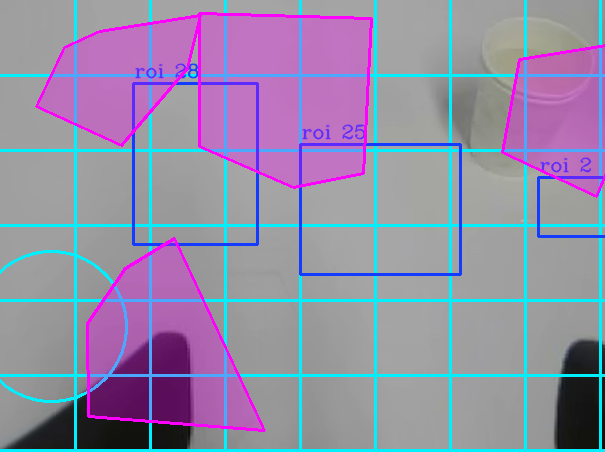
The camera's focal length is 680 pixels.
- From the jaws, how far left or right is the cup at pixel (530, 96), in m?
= right by 0.090
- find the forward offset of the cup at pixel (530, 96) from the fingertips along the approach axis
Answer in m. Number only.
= 0.300
